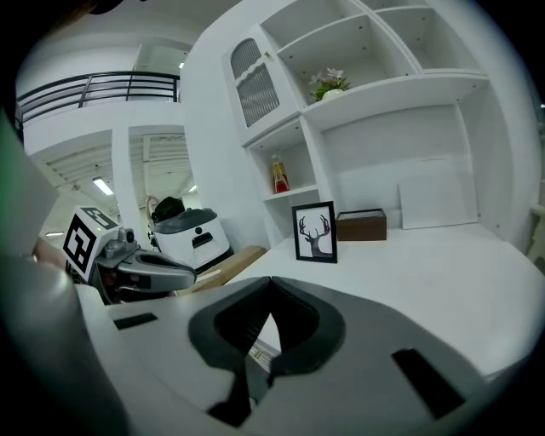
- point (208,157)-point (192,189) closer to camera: point (208,157)
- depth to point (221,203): 1.277 m
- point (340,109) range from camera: 0.346 m
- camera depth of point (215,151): 1.118 m
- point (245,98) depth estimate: 0.449 m
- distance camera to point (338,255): 0.423 m
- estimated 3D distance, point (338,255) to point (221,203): 1.180 m
